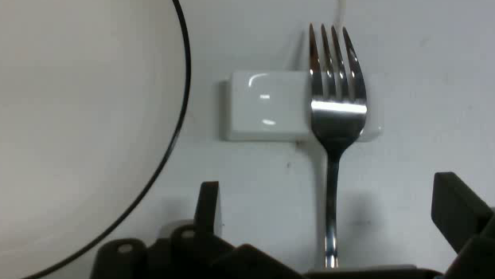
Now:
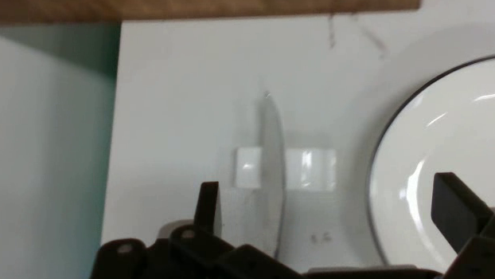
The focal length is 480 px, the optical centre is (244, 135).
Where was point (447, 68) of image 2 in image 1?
out of view
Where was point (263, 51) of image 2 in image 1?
out of view
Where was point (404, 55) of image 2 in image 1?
out of view
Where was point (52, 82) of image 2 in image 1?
out of view
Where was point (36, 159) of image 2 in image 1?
out of view
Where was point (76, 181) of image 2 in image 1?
out of view
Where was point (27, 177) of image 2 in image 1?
out of view
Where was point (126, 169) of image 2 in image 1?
out of view
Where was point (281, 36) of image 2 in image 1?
out of view
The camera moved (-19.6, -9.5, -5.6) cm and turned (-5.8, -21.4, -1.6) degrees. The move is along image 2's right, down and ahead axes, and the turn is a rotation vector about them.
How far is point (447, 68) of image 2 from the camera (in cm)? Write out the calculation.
Same point in image 1: out of view, so can't triangulate
Depth ≈ 34.4 cm
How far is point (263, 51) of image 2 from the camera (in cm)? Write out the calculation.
Same point in image 1: out of view, so can't triangulate
Depth ≈ 38.2 cm
